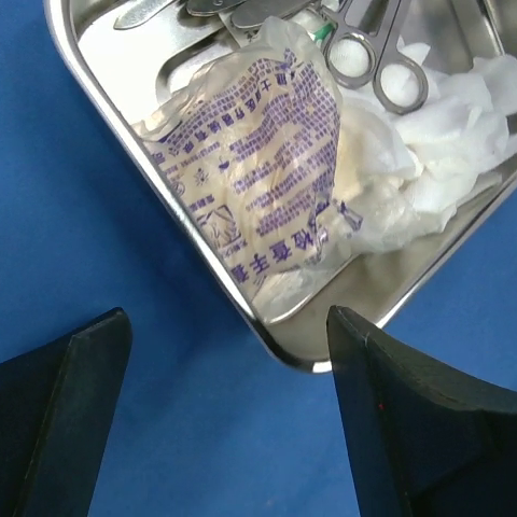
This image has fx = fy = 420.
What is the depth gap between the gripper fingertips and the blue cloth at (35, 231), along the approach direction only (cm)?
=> 2.2 centimetres.
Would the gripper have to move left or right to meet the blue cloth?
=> Left.
